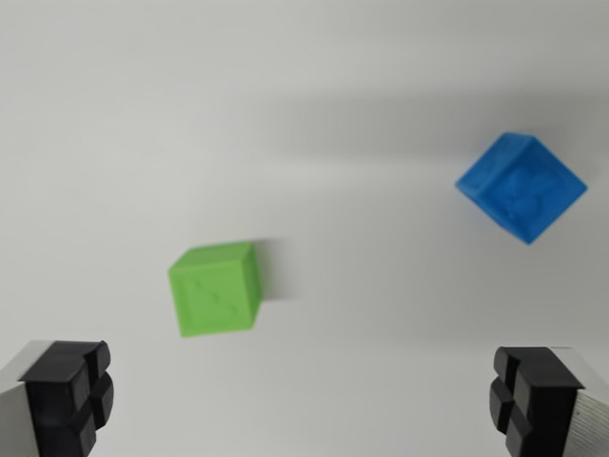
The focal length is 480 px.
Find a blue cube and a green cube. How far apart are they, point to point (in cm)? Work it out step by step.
Blue cube: at (519, 181), depth ≈ 33.0 cm
Green cube: at (214, 280), depth ≈ 35.0 cm
Difference in the image plane ≈ 22.3 cm
Depth difference = 35.0 - 33.0 = 2.0 cm
Total distance = √(difference in the image plane² + depth difference²) = √(22.3² + 2.0²) = 22.4 cm
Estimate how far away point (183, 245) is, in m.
0.400
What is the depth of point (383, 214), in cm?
38.9
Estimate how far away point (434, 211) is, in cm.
38.7
